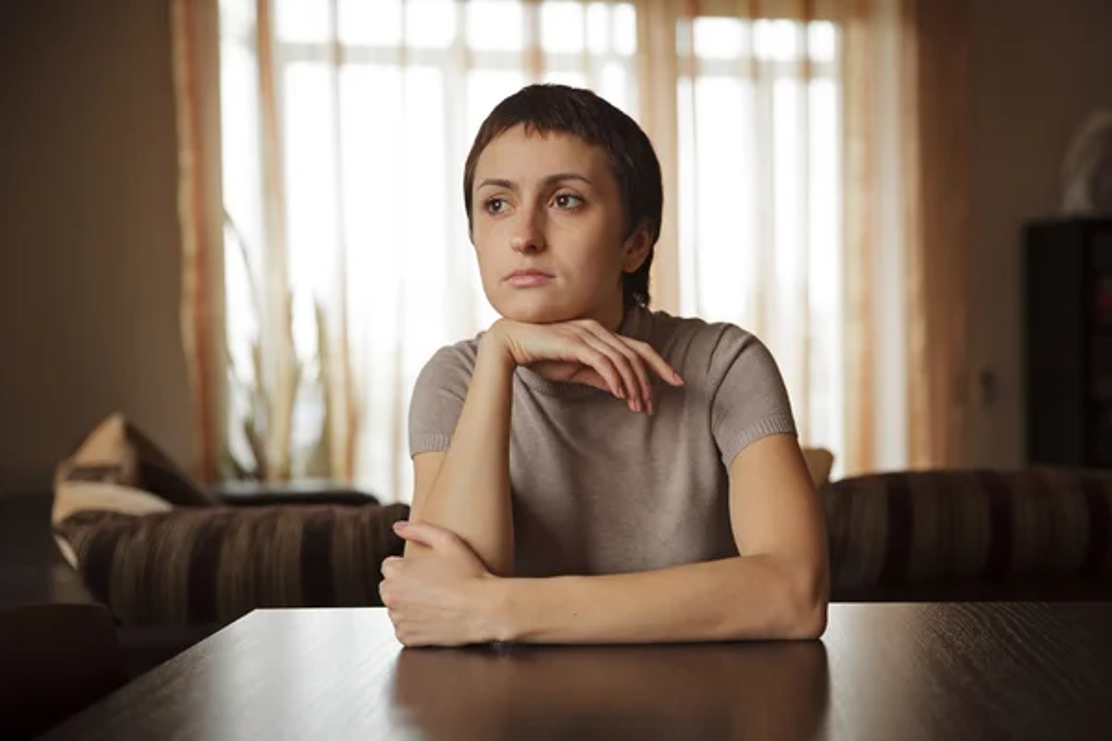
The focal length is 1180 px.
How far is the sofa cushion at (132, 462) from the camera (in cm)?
229.3
